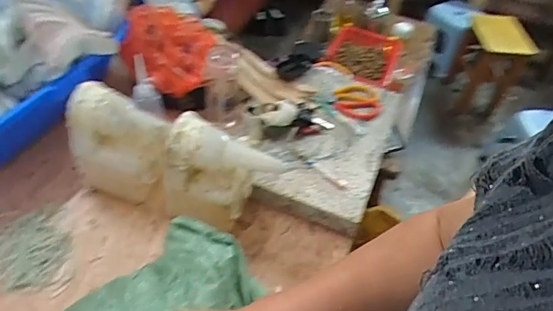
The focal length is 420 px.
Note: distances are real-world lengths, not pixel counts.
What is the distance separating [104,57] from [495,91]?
1987mm

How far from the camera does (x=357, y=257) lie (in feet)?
1.39

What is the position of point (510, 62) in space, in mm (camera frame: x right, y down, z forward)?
(1202, -476, 2141)

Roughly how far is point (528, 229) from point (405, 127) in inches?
46.92

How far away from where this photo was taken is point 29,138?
760 mm

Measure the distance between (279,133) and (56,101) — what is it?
419 millimetres

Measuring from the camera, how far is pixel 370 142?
89.0 centimetres

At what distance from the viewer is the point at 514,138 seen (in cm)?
187.3

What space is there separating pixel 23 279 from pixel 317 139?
0.57 meters

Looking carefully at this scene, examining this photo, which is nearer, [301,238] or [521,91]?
[301,238]

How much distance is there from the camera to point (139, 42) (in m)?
0.93

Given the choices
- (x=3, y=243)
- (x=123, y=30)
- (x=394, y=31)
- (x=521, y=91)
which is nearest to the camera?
(x=3, y=243)

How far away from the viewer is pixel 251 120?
2.833 ft

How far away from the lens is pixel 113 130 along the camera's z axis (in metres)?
0.69

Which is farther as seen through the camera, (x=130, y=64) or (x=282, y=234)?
(x=130, y=64)

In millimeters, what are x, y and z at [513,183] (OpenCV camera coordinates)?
(137, 16, 241)

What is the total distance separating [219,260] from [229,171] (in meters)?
0.19

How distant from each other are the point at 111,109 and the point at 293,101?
1.226 ft

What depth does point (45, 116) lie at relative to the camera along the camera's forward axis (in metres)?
0.75

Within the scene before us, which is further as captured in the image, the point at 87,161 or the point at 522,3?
the point at 522,3

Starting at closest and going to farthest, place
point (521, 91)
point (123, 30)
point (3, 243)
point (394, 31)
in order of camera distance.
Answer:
point (3, 243) → point (123, 30) → point (394, 31) → point (521, 91)

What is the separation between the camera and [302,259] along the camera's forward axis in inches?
28.93

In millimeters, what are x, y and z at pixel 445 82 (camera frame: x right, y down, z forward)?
(920, -397, 2271)
